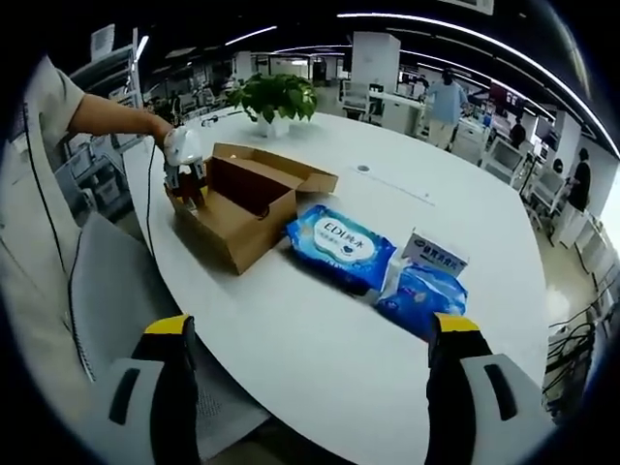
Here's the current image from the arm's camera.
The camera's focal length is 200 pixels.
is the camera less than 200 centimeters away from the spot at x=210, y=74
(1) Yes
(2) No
(2)

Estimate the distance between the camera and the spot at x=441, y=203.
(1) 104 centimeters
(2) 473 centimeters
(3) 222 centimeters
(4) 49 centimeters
(4)

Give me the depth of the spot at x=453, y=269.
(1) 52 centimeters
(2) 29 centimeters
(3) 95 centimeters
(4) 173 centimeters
(2)

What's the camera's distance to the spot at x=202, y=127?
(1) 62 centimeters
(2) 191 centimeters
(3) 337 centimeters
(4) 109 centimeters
(4)

